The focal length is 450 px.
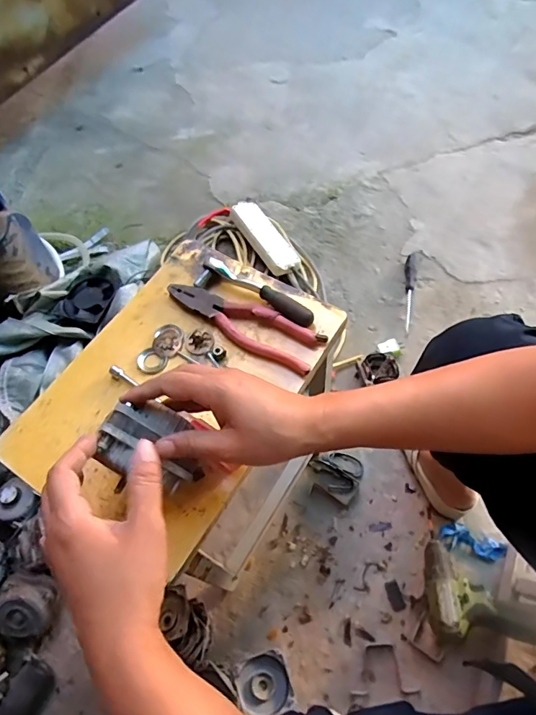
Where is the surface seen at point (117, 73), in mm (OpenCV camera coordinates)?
(-525, -989, 1582)

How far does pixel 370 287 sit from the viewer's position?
1.08 m

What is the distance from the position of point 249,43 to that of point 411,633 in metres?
1.79

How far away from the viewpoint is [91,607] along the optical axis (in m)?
0.27

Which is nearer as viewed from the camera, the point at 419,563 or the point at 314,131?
the point at 419,563

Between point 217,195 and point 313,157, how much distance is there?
312mm

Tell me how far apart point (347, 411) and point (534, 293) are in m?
0.91

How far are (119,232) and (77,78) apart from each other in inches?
26.86

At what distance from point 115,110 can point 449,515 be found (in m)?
1.53

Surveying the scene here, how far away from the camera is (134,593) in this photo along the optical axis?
0.28m

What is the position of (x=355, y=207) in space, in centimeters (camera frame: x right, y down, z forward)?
(22.8, -39.0, 118.7)

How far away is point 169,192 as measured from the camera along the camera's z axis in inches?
50.51

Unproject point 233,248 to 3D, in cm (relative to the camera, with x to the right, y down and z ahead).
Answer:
(-8.8, -27.6, 114.9)

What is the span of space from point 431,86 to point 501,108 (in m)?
0.23

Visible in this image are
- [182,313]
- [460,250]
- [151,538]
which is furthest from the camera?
[460,250]

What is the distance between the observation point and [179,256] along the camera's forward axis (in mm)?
569

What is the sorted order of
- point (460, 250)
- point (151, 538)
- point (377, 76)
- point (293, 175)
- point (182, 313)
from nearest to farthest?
point (151, 538)
point (182, 313)
point (460, 250)
point (293, 175)
point (377, 76)

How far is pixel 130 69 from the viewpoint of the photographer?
1593 mm

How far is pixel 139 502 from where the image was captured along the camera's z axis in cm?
30.3

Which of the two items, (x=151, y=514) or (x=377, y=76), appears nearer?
(x=151, y=514)

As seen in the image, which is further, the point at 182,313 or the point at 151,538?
the point at 182,313

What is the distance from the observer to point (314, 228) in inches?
46.38

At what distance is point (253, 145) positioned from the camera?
1381 millimetres
